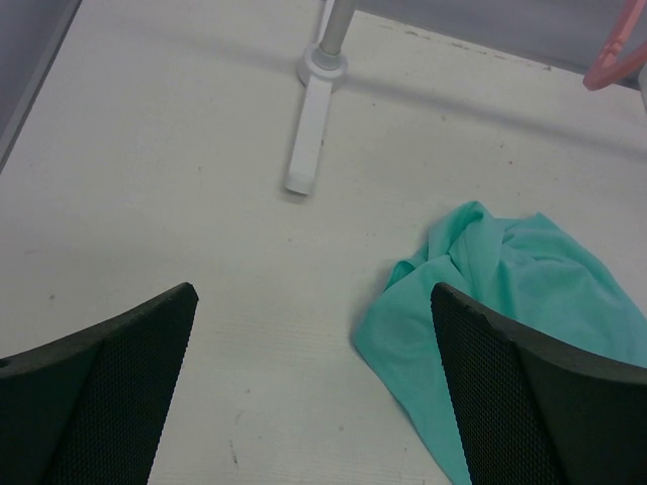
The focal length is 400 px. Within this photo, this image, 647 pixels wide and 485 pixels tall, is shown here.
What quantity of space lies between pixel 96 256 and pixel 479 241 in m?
0.377

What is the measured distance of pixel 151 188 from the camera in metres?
0.404

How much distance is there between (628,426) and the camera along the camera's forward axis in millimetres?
57

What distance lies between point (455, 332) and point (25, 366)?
109 mm

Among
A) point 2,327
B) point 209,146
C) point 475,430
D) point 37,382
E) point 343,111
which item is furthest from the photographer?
point 343,111

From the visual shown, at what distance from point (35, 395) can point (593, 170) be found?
0.672 m

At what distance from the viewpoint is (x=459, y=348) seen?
119 millimetres

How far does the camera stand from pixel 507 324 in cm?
10.2

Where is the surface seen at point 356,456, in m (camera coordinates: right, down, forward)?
(0.024, 0.193, 0.358)

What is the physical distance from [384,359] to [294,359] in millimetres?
88

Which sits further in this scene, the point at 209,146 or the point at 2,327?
the point at 209,146

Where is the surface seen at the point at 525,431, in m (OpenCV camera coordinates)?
(0.042, 0.040, 0.083)

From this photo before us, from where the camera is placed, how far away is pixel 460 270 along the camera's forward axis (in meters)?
0.406

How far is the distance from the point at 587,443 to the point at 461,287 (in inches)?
13.40

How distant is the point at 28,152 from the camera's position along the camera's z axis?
15.28 inches

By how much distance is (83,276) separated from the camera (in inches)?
14.15

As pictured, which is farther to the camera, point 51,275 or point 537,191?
point 537,191

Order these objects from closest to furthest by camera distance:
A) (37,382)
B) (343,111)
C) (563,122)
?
(37,382) < (343,111) < (563,122)

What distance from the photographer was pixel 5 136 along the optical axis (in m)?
0.392

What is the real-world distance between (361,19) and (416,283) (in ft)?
1.335

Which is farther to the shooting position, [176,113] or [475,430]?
[176,113]

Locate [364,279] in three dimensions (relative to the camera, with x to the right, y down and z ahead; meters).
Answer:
(0.037, 0.036, 0.422)

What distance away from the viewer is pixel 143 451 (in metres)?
0.108
